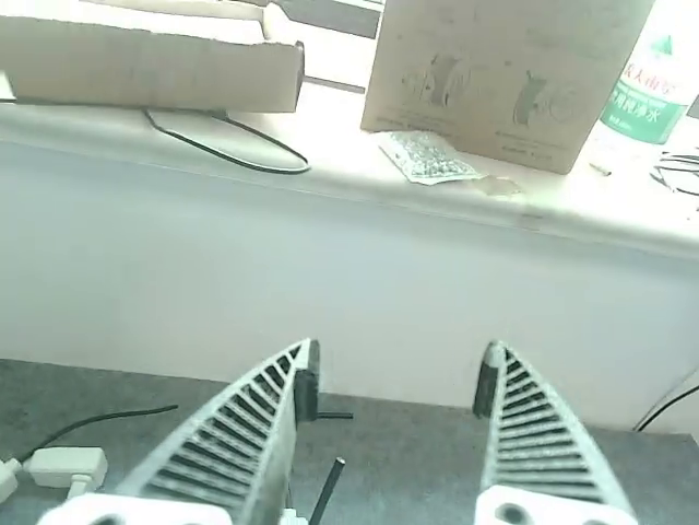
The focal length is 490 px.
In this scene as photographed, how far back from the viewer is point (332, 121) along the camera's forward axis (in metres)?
0.438

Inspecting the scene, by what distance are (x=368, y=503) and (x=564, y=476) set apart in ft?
1.342

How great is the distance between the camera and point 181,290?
0.440 metres

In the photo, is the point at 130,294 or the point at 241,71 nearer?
the point at 241,71

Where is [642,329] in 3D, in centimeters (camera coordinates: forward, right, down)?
(47.9, 27.1, 6.4)

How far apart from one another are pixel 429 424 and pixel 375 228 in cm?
25.0

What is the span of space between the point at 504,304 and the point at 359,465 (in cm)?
20.8

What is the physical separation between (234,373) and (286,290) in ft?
0.398

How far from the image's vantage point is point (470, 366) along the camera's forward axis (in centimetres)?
50.2

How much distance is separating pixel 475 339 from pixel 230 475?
42.2 centimetres

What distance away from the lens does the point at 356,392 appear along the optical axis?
1.703 ft

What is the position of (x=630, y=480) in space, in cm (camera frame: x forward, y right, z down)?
(52.6, 28.5, 23.1)

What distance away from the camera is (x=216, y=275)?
0.431 meters

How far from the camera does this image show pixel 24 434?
436 millimetres

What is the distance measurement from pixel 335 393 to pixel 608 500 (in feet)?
1.505

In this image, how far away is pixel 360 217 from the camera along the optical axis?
0.398 meters

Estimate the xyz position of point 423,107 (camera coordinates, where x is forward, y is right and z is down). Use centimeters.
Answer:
(39.7, 4.9, -12.5)

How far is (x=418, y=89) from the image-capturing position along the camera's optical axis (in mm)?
390

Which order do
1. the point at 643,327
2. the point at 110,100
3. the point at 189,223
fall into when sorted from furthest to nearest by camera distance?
1. the point at 643,327
2. the point at 189,223
3. the point at 110,100

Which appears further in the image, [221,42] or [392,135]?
[392,135]

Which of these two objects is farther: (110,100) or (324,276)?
(324,276)

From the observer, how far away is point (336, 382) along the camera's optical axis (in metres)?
0.511

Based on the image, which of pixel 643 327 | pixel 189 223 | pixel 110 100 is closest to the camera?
pixel 110 100
